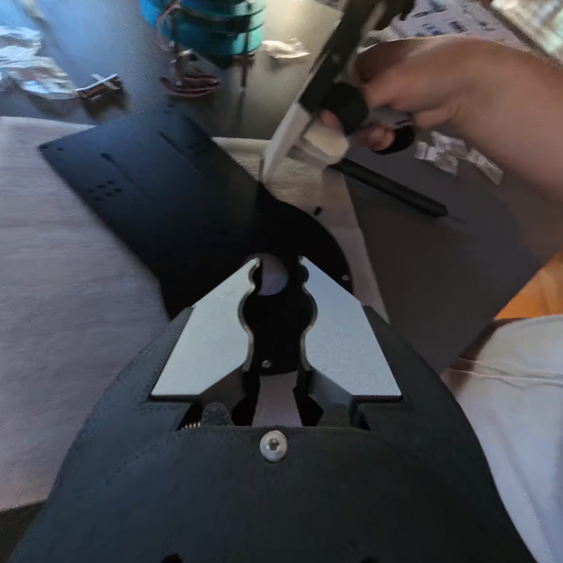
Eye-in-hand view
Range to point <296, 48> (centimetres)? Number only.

35

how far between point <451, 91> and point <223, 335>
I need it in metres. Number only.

0.25

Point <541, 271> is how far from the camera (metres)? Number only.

1.55

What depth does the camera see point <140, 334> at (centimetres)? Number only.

17

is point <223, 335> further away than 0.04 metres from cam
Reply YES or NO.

YES.

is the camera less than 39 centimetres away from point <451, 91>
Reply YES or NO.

YES.

